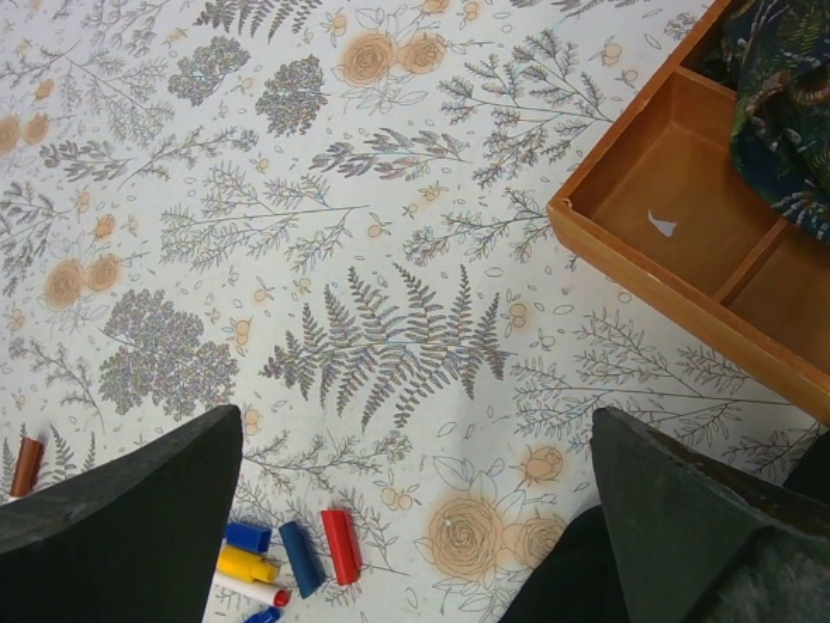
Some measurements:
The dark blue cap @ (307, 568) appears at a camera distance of 338 millimeters.
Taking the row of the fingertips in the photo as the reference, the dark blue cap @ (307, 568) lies below it.
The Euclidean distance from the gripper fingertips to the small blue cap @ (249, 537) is 244 millimeters.
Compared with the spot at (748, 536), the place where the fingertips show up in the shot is higher.
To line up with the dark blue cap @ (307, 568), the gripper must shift left.
